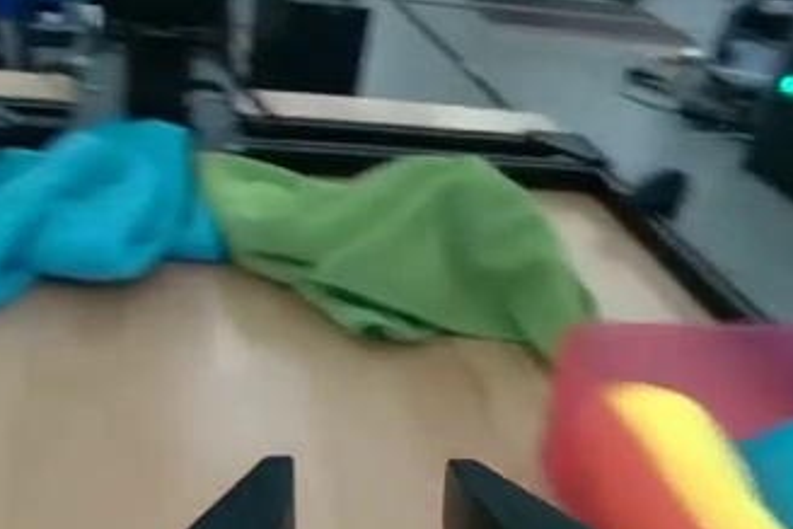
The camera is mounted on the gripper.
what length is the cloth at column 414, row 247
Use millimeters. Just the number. 206
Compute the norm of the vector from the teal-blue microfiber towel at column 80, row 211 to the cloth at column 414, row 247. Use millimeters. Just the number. 195
